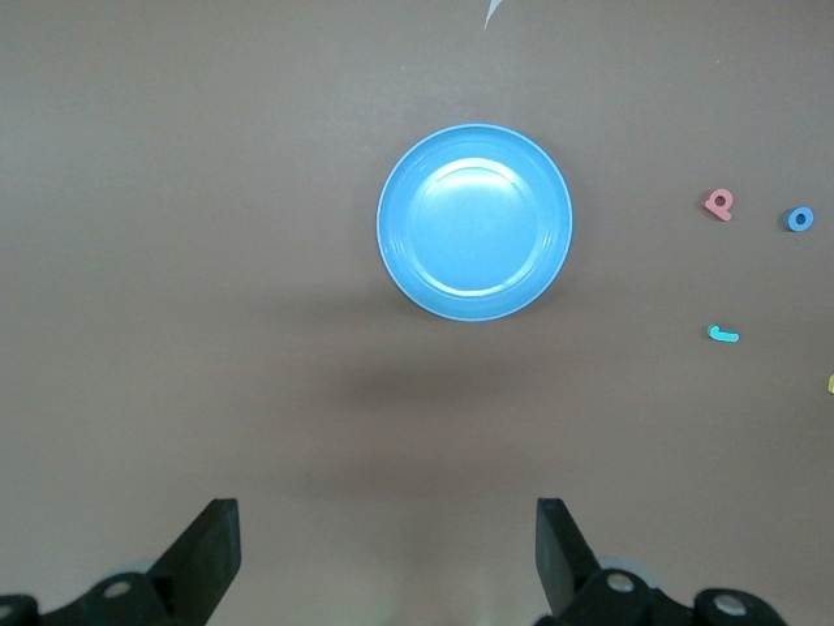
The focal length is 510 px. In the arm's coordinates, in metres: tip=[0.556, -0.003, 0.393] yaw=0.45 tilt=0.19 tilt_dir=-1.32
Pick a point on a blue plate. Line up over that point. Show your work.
Blue plate: at (476, 222)
Spot straight below the gripper: (423, 280)
Error right in the image ≈ 0.056 m
Error up in the image ≈ 0.058 m
Image right, in the arm's axes = (cos(yaw), sin(yaw)) = (cos(0.45), sin(0.45)) = (0.900, 0.435)
Image up, in the arm's axes = (-sin(yaw), cos(yaw)) = (-0.435, 0.900)
Move = error right * image right + error up * image up = 0.056 * (0.900, 0.435) + 0.058 * (-0.435, 0.900) = (0.025, 0.077) m
Goal = tip + move = (0.556, -0.003) + (0.025, 0.077) = (0.581, 0.074) m
Length of the move = sqrt(0.025^2 + 0.077^2) = 0.081 m
Already lined up (within 0.02 m)? 0.081 >= 0.02, so no
